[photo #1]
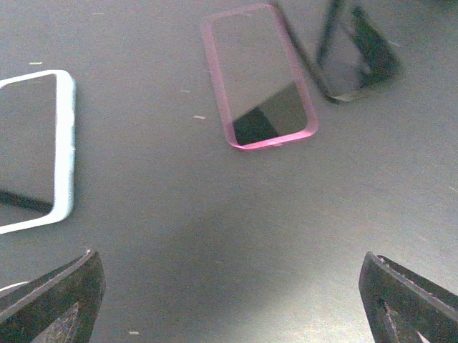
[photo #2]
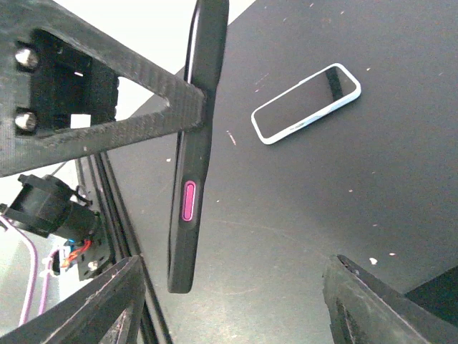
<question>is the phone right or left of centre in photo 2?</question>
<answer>right</answer>
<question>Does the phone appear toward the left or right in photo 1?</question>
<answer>left</answer>
